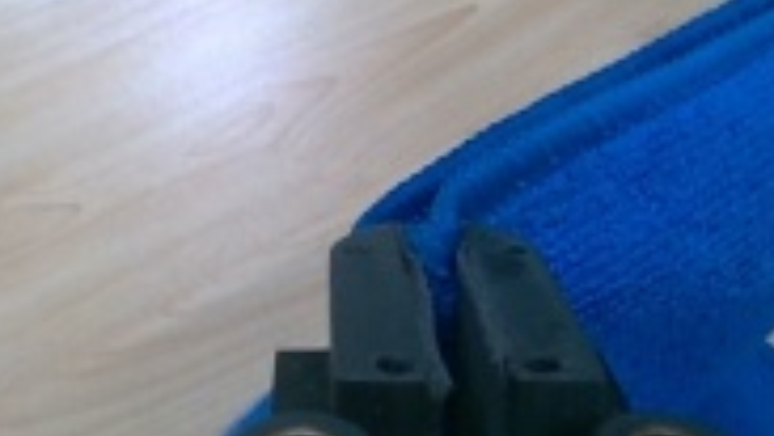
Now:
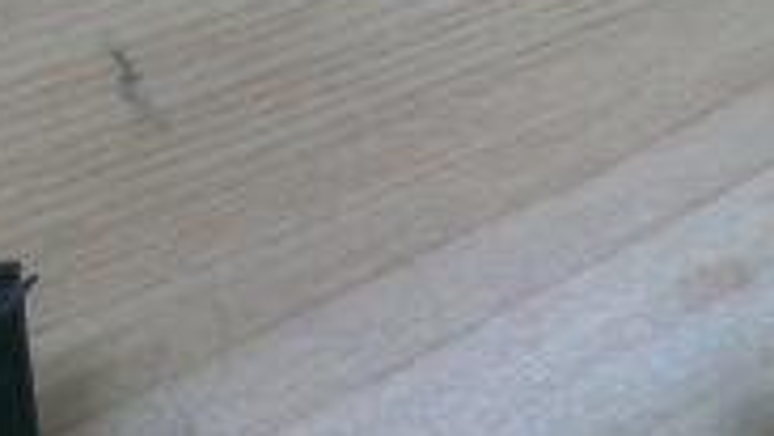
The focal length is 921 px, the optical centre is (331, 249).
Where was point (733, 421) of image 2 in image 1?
out of view
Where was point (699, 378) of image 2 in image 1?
out of view
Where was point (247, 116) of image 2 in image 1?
out of view
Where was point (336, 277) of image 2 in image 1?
out of view
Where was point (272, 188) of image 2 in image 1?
out of view
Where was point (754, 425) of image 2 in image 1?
out of view
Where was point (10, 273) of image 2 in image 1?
on the gripper
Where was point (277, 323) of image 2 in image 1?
out of view
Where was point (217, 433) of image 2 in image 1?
out of view
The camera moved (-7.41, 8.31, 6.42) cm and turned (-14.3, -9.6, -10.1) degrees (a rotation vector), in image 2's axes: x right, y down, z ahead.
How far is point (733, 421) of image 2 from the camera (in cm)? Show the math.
In image 1: out of view, so can't triangulate
Estimated depth ≈ 10.3 cm
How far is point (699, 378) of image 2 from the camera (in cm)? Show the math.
In image 1: out of view, so can't triangulate
Estimated depth ≈ 10.6 cm
